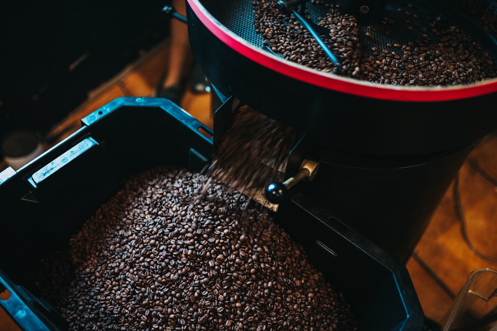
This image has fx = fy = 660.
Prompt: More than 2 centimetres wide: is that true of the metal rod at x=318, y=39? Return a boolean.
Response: false

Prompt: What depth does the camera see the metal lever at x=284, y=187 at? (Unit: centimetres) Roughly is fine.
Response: 115

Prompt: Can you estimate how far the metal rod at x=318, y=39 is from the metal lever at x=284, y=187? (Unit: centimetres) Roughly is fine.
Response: 26

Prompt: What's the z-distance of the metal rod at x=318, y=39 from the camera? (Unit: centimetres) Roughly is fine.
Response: 113

